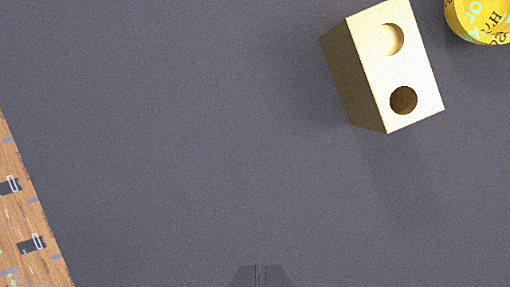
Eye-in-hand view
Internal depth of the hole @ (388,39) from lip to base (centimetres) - 0.5 cm
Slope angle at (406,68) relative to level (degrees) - 0 degrees
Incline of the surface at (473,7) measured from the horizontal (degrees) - 0 degrees
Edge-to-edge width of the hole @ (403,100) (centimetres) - 1.4 cm
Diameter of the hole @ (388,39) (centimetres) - 1.6 cm
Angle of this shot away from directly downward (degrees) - 9 degrees
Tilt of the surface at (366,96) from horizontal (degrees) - 90 degrees
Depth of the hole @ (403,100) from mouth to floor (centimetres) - 2.2 cm
